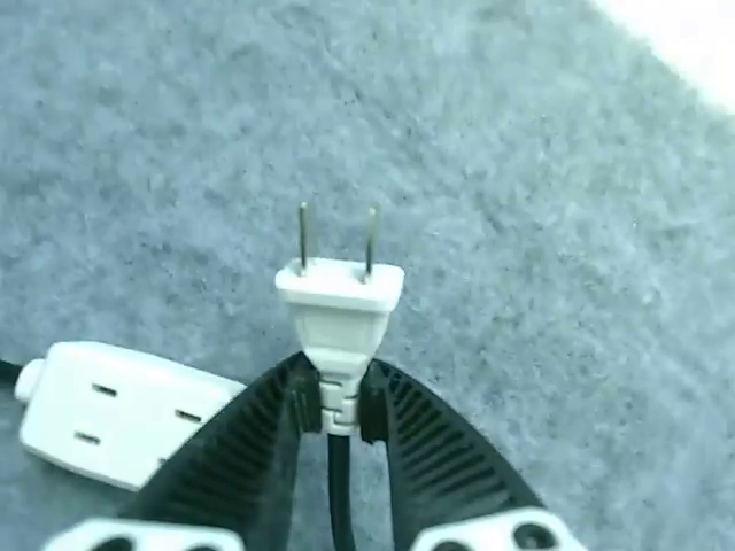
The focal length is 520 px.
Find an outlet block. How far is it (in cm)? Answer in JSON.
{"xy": [115, 414], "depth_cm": 14.5}
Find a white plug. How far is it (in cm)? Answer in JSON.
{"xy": [339, 304], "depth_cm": 11.4}
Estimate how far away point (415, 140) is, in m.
0.161
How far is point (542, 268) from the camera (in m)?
0.160
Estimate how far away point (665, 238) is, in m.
0.164
